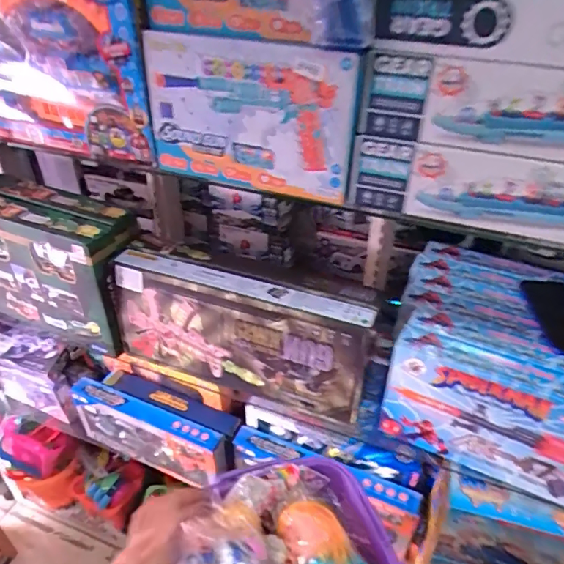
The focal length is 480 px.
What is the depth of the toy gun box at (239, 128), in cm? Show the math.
Edge pixels: (148, 99), (354, 126)
Physical size ≈ 23.7 cm
Apparent size = √((354 − 148)² + (126 − 99)²) = 208 px
Distance from the camera = focal length × physical size ÷ apparent size = 480 × 23.7 ÷ 208 = 54.7 cm
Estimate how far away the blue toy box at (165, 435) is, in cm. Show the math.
Edge pixels: (71, 390), (232, 458)
Physical size ≈ 38.1 cm
Apparent size = √((232 − 71)² + (458 − 390)²) = 175 px
Distance from the camera = focal length × physical size ÷ apparent size = 480 × 38.1 ÷ 175 = 104.5 cm
